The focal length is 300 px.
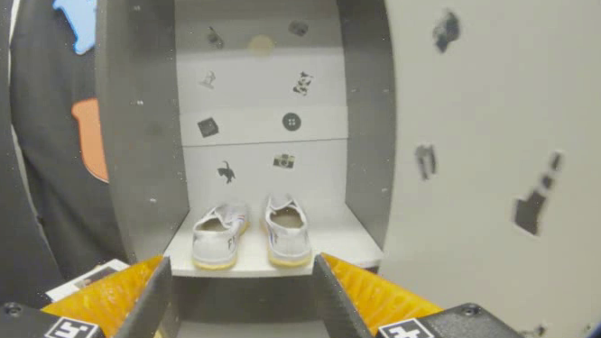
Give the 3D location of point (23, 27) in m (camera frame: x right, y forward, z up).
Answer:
(-0.945, 0.572, 0.583)

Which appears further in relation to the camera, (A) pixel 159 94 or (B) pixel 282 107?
(B) pixel 282 107

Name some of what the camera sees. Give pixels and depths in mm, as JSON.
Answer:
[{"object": "grey shoe cabinet", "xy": [143, 116], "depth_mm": 382}]

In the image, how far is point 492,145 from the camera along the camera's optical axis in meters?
0.19

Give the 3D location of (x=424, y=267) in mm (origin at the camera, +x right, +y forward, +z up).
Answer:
(144, 295, -125)

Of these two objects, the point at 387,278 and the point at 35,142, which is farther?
the point at 35,142

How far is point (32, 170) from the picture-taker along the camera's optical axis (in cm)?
69.2

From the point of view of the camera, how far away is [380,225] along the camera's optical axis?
443 millimetres

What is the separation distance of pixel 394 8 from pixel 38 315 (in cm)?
42.8

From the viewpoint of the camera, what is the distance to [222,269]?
386 mm

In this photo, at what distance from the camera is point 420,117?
0.30m

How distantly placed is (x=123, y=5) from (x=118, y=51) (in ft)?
0.27

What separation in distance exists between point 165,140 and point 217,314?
405 mm

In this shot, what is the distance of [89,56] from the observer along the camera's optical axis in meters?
0.69

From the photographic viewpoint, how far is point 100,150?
0.74m

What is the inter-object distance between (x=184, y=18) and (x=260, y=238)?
538 mm

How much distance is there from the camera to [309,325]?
0.49 metres
